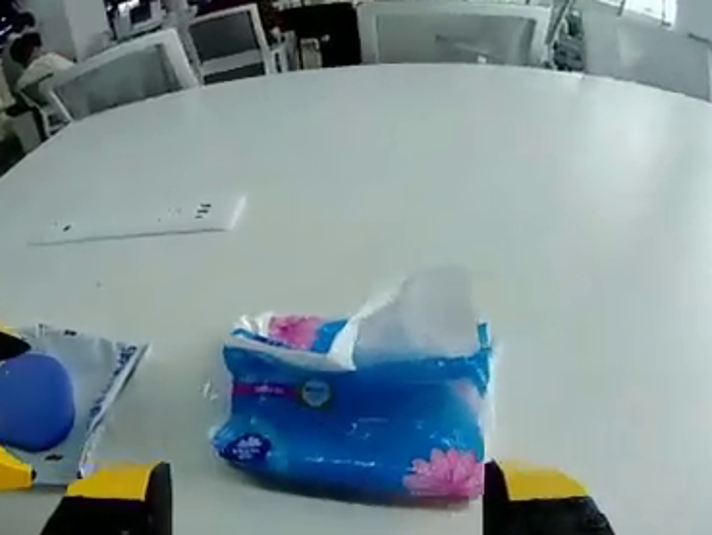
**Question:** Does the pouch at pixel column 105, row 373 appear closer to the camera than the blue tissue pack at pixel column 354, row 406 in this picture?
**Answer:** no

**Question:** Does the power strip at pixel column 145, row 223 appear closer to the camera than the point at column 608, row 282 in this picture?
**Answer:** no

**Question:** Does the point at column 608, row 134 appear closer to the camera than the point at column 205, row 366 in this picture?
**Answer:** no

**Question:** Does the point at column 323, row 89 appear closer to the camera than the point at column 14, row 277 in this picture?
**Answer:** no

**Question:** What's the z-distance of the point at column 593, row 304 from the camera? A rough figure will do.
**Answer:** 11 inches.

